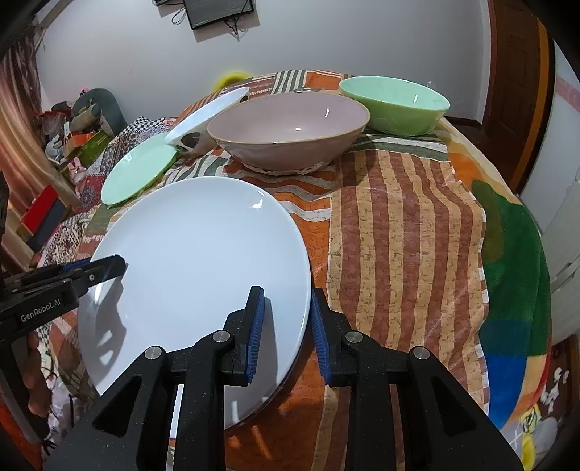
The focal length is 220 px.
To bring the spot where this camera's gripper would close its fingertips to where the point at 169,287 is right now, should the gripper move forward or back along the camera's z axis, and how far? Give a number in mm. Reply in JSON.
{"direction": "forward", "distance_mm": 22}

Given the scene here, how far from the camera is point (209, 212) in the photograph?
16.4 cm

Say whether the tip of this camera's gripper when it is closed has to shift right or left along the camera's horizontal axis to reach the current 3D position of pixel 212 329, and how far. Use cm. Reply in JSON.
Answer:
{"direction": "left", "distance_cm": 4.5}

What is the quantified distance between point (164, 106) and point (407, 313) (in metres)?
1.755

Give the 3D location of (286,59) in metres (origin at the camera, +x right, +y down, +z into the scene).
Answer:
(0.020, -1.153, 1.077)

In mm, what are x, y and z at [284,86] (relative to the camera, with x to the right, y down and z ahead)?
(1, -457, 551)

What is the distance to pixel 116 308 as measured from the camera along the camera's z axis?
144mm

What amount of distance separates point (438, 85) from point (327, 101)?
5.996 ft

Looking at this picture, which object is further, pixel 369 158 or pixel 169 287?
pixel 369 158

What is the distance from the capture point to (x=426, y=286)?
0.424 ft

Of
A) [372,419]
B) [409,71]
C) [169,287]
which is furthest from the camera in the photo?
[409,71]

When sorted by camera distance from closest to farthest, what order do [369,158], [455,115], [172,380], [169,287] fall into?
[172,380] < [169,287] < [369,158] < [455,115]

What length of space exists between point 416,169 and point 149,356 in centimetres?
23.1

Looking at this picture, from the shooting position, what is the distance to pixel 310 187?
185 mm

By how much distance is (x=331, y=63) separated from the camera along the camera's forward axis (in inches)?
43.39

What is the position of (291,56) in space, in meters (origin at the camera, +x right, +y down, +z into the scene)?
(0.052, -1.167, 1.064)

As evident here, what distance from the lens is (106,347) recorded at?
124 mm

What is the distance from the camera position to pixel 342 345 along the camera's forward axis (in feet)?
0.244

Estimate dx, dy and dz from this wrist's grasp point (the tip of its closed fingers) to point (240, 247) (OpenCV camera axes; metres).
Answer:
(-0.030, -0.032, 0.018)

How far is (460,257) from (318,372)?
127 mm

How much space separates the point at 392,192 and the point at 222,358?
0.491 feet

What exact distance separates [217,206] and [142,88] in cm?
167.7

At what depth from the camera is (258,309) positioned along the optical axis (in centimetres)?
9.9

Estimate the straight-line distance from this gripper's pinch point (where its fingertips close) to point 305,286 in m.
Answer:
0.024

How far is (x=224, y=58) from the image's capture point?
3.394 ft

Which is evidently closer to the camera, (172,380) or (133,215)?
(172,380)

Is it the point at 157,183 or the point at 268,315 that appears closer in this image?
the point at 268,315
